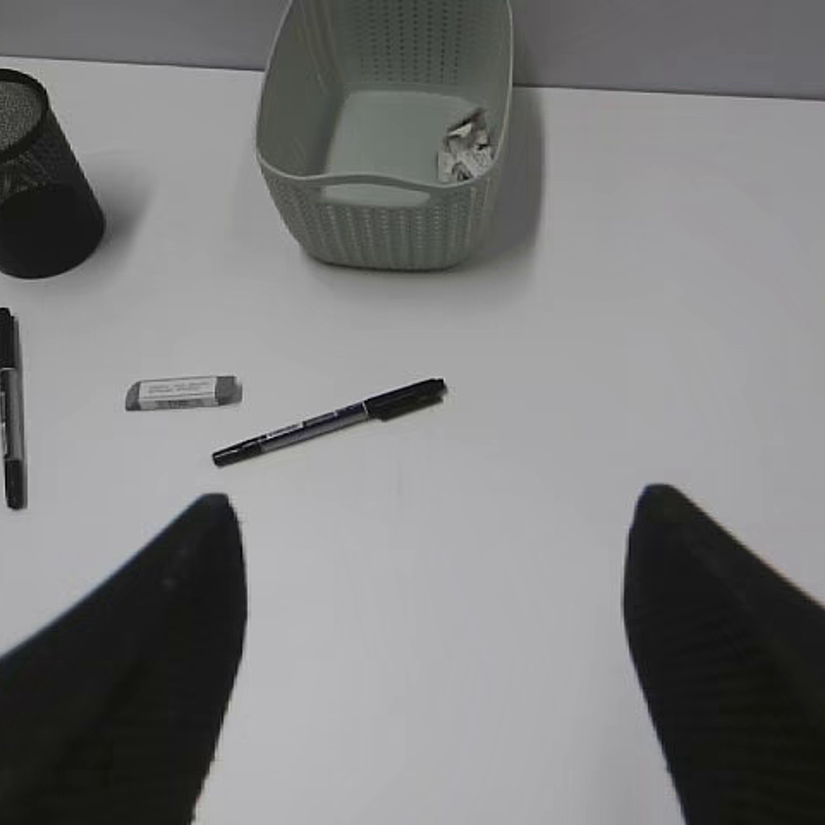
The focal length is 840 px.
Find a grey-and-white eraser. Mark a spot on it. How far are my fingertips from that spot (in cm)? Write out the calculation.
Where the fingertips would meet: at (438, 558), depth ≈ 12.1 cm
Grey-and-white eraser: at (205, 391), depth ≈ 49.0 cm
Ahead = object depth - fingertip depth = 49.0 - 12.1 = 36.9 cm
Right of the fingertips ≈ -13.9 cm
Down from the fingertips ≈ -2.0 cm
Total distance = sqrt(ahead^2 + right^2 + down^2) = sqrt(36.9^2 + (-13.9)^2 + (-2.0)^2) = 39.5 cm
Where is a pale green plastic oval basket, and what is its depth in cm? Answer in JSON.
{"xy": [368, 78], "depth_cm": 63.8}
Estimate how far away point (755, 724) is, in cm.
7.9
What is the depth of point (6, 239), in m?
0.519
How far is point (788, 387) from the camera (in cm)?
50.3
